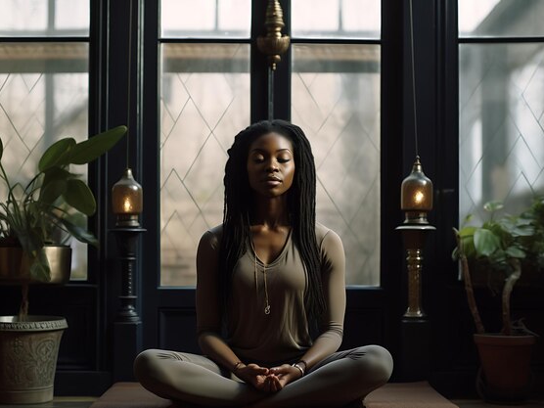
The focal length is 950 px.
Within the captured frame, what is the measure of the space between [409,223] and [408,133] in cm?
45

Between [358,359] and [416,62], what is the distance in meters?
1.74

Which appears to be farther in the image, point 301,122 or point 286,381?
point 301,122

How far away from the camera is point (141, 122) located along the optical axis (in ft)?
14.1

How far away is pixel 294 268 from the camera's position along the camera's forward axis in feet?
10.6

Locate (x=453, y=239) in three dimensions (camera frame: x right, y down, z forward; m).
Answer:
(0.81, 0.16, 4.23)

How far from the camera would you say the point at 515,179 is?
14.1 ft

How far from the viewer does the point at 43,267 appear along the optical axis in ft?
12.7

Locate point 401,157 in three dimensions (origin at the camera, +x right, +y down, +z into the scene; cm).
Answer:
(59, -21, 428)

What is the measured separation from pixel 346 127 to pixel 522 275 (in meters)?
1.03

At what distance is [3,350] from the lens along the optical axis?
3.85m

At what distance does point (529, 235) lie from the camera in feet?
13.1

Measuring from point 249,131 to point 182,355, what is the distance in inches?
31.9

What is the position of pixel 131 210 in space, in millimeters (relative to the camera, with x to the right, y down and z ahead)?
(-602, 29, 4067)

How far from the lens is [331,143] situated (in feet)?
14.4

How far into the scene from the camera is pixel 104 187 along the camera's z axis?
14.0ft

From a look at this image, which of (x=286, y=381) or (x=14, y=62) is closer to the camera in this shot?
(x=286, y=381)

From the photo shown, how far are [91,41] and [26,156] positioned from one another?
0.60 meters

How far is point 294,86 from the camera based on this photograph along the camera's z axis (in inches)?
172

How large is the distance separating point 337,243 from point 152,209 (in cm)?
123
